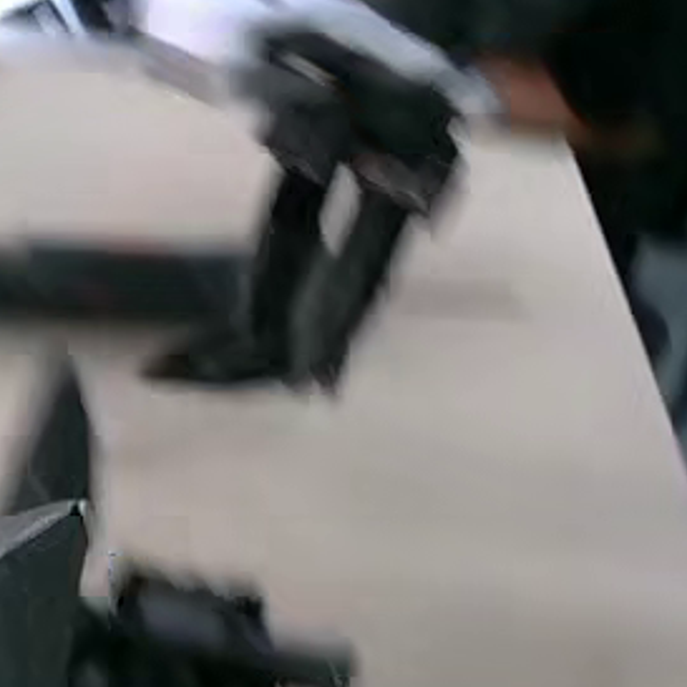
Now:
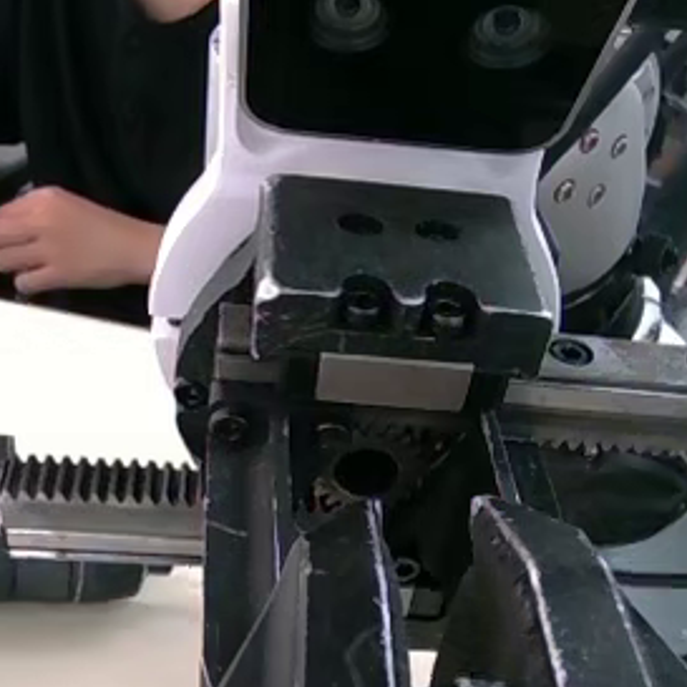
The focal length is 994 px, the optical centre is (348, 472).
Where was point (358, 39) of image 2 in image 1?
moved
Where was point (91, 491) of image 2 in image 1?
moved
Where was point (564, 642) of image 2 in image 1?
on the gripper
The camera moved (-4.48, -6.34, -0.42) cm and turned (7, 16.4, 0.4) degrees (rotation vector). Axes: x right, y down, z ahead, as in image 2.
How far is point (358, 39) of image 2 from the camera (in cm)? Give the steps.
Match in image 1: it moved, so can't triangulate
Depth: about 11.6 cm
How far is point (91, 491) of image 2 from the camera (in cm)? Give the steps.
Match in image 1: it moved, so can't triangulate
Depth: about 14.0 cm
